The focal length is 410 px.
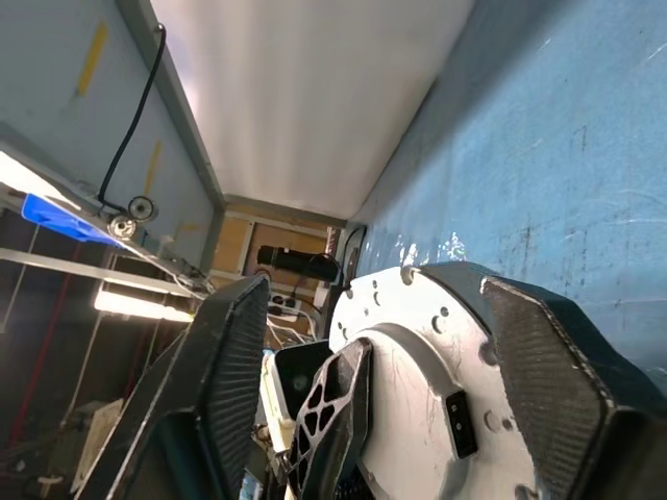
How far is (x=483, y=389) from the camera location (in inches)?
3.74

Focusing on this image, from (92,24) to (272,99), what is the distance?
33.3 centimetres

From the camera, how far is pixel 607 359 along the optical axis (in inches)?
2.61

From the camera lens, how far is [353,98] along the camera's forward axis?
69.6 cm

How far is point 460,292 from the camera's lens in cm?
10.3

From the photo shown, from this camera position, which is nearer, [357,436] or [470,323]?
[470,323]

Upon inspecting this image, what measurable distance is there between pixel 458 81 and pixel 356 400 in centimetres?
47.9

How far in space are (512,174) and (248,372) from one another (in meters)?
0.29

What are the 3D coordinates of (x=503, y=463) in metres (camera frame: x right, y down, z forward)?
(0.039, 0.047, 0.090)

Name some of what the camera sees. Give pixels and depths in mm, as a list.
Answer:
- lid (417,374): 105 mm

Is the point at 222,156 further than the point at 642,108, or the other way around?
the point at 222,156

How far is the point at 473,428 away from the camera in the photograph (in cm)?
9.7

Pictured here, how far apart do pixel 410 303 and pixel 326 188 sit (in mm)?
932

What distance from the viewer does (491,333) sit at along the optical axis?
9.4 cm

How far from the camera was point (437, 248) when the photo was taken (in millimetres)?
443

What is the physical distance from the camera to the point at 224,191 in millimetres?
1127

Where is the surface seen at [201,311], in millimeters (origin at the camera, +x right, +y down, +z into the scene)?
(-23, 11, 76)

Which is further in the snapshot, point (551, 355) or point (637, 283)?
point (637, 283)
